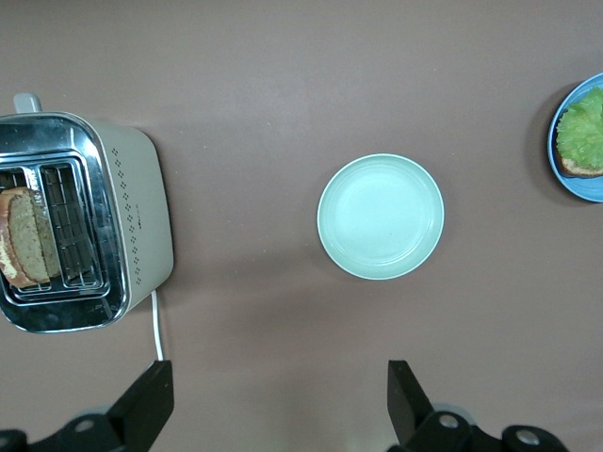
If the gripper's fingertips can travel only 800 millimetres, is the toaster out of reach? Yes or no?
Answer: no
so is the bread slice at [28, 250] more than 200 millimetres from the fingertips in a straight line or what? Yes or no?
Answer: yes
